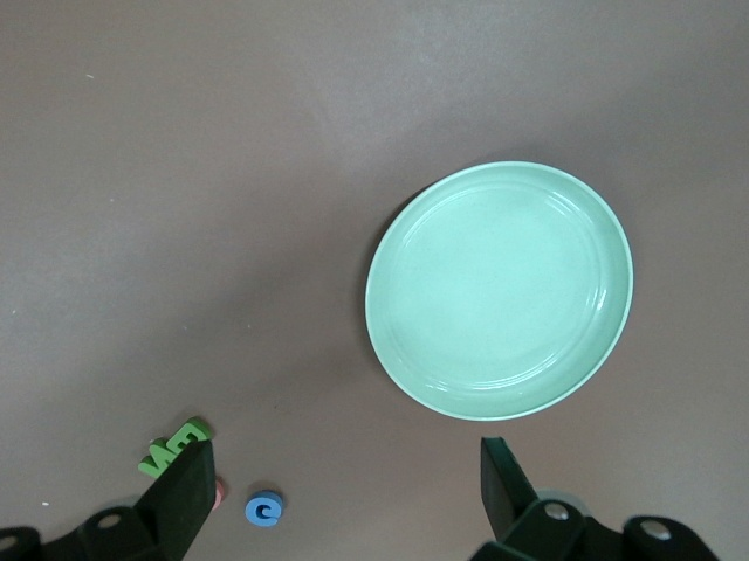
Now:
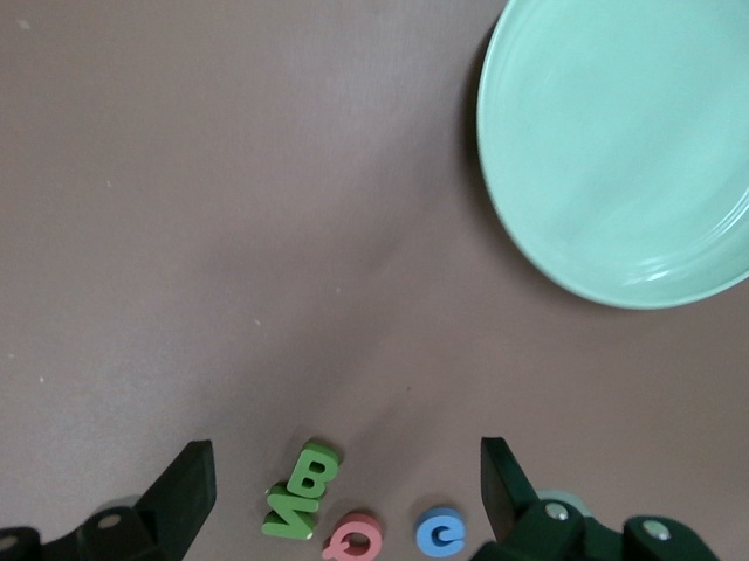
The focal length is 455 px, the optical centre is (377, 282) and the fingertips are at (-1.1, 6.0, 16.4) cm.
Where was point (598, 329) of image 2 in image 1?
[413, 410]
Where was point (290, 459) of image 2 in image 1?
[175, 425]
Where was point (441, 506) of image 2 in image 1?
[271, 491]
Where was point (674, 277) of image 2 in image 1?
[452, 396]
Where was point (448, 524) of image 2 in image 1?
[271, 505]
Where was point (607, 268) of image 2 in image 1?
[422, 374]
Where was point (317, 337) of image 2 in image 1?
[224, 352]
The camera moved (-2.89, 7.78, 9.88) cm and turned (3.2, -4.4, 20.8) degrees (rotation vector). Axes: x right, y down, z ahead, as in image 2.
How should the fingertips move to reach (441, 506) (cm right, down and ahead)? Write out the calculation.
In image 1: (271, 491)
Lens distortion: small
With the camera's turn undone = (271, 491) rotated by (-3.2, 4.4, -20.8) degrees = (391, 539)
Shift in x = 391 - 441 = -50 px
Pixels from centre = 391 - 377 = 14 px
Depth = (focal length × move right - pixels from centre × move ahead) / shift = (455 × (-2.89) - 14 × 9.88) / (-50) = (-1314.95 - 138.32) / (-50) = -1453.27 / (-50) = 29.1 cm
Right of the camera ≈ 4.2 cm
Down from the camera ≈ 14.6 cm
From the fingertips = (right, down, depth) - fingertips = (4.2, 14.6, 29.1) - (-1.1, 6.0, 16.4) = (5.3, 8.6, 12.7) cm
Would closing now pinch that exact spot? no
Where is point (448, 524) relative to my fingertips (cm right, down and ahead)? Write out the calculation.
In image 1: (271, 505)
Lens distortion: small
With the camera's turn undone = (271, 505) rotated by (-3.2, 4.4, -20.8) degrees = (396, 553)
Shift in x = 396 - 448 = -52 px
Pixels from centre = 396 - 377 = 19 px
Depth = (focal length × move right - pixels from centre × move ahead) / shift = (455 × (-2.89) - 19 × 9.88) / (-52) = (-1314.95 - 187.72) / (-52) = -1502.67 / (-52) = 28.9 cm
Right of the camera ≈ 4.6 cm
Down from the camera ≈ 15.6 cm
From the fingertips = (right, down, depth) - fingertips = (4.6, 15.6, 28.9) - (-1.1, 6.0, 16.4) = (5.7, 9.6, 12.5) cm
Would closing now pinch that exact spot? no
